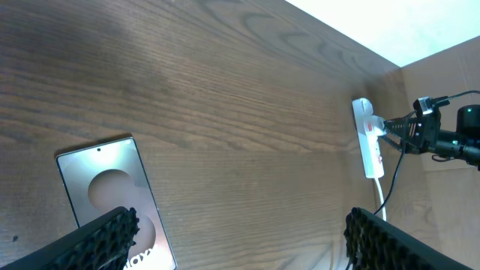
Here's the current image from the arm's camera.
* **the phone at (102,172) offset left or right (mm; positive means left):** +147
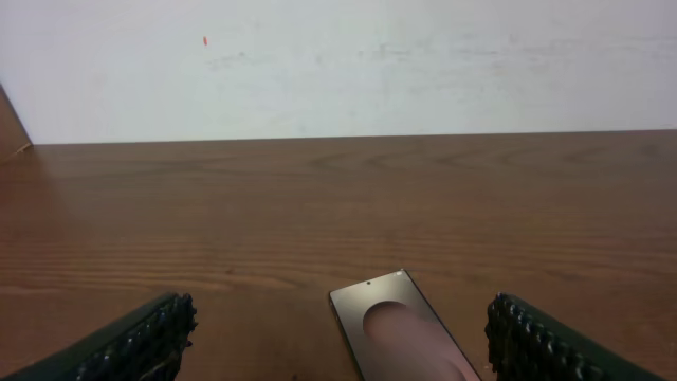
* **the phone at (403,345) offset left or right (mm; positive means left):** -47
